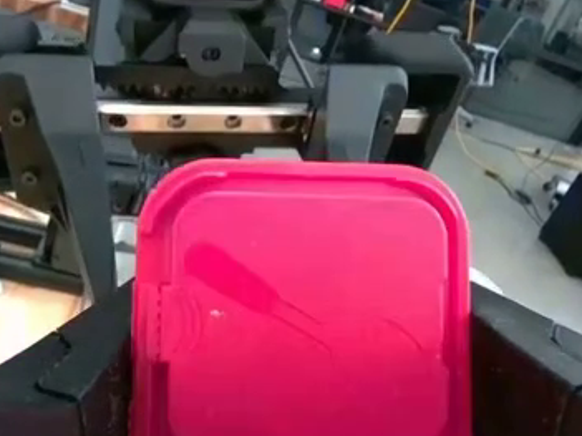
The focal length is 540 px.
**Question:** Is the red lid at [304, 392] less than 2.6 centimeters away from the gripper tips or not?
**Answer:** no

